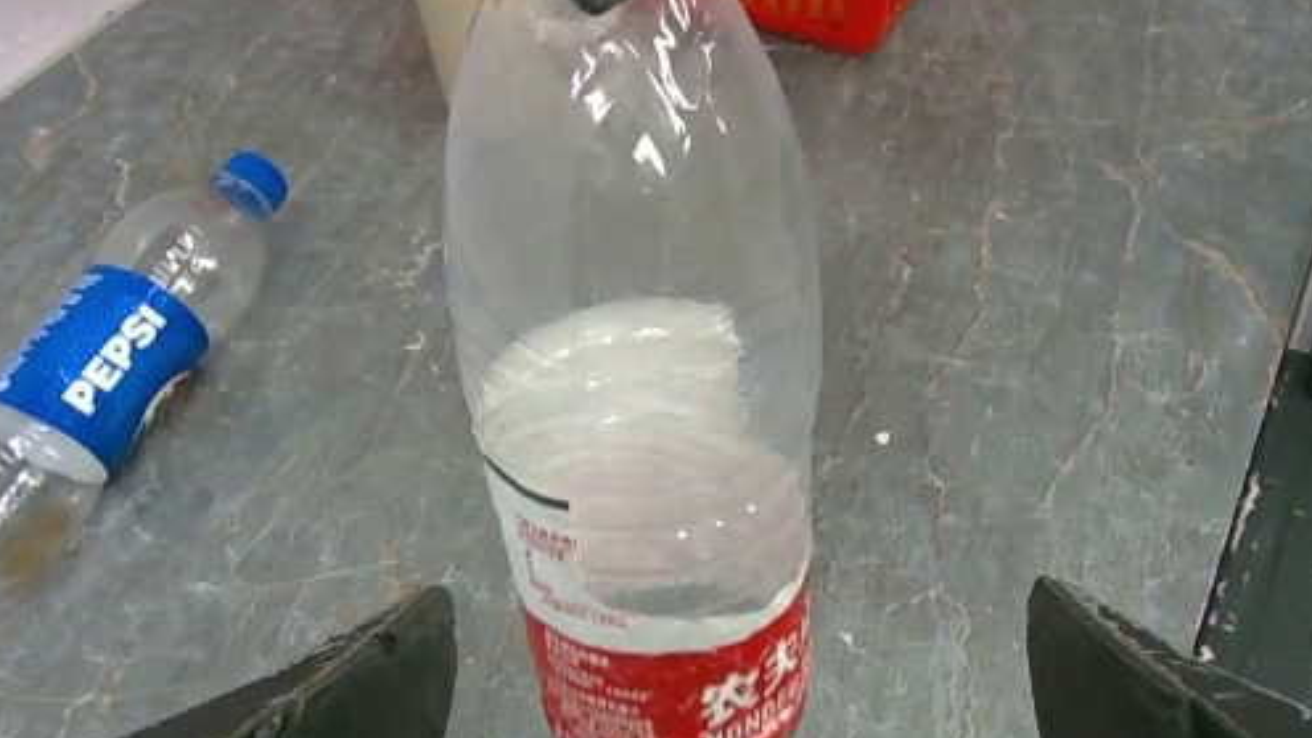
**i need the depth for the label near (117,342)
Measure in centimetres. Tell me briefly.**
Roughly 42.8 centimetres from the viewpoint.

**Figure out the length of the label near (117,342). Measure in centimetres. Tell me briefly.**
7.4 centimetres end to end.

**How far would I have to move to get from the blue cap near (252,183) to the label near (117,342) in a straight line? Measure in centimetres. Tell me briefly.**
Just about 11.1 centimetres.

